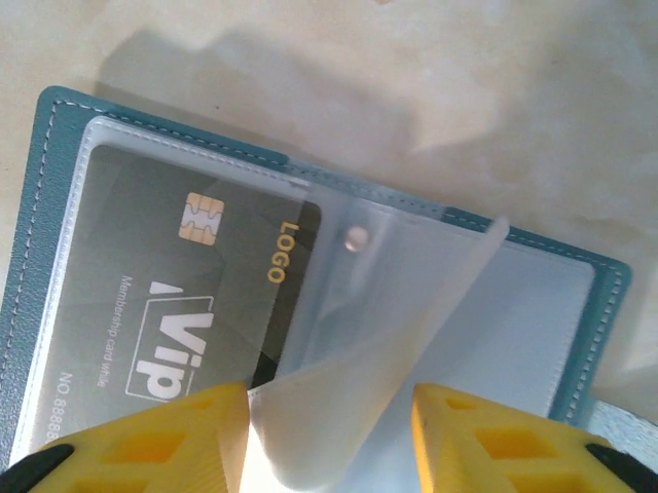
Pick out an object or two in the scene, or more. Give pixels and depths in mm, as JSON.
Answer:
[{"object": "grey credit card", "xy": [196, 298], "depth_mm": 99}, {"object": "blue-grey wallet", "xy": [41, 205], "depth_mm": 96}, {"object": "loose translucent sleeve page", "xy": [401, 340], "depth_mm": 106}]

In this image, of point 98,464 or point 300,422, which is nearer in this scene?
point 98,464

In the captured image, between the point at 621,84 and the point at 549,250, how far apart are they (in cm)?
5.0

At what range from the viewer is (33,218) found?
97mm

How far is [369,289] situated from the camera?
0.10 meters

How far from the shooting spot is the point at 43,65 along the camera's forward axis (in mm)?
97

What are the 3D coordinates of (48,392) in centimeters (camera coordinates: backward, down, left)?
(-10.1, 3.6, 7.1)

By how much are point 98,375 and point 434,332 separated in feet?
0.28

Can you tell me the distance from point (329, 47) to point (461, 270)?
6.7cm

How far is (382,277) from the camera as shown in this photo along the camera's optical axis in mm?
100

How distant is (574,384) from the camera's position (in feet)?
0.38

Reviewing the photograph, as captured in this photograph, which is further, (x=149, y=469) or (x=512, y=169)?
(x=512, y=169)

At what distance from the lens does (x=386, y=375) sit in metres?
0.11

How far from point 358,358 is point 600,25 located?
0.11 m

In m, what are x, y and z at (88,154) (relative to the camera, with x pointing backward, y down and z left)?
(-0.094, -0.023, 0.057)

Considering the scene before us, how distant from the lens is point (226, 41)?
100 mm

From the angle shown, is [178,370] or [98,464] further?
[178,370]

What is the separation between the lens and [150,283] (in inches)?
3.87
